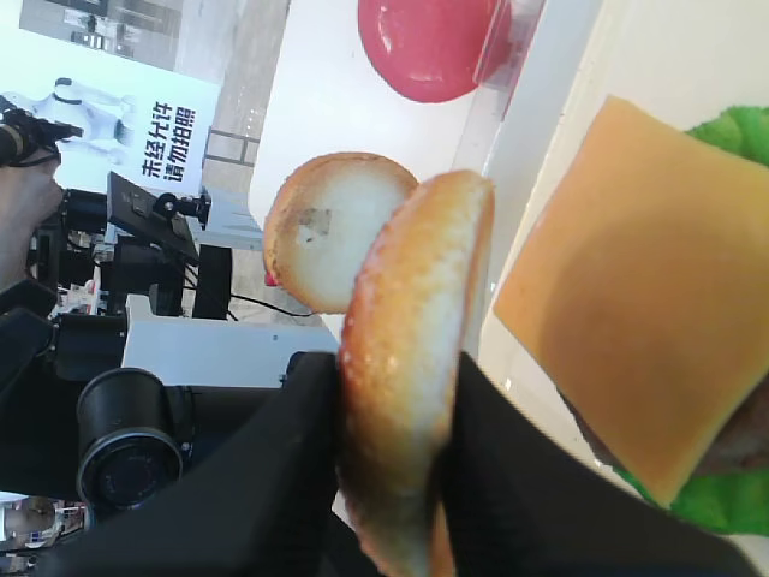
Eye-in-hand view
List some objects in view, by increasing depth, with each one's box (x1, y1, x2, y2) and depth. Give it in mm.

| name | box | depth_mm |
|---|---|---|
| brown burger patty | [567, 375, 769, 476] | 142 |
| green lettuce leaf | [616, 107, 769, 536] | 160 |
| orange cheese slice | [494, 97, 769, 506] | 163 |
| red round object | [358, 0, 496, 102] | 285 |
| white sign | [0, 30, 219, 195] | 2538 |

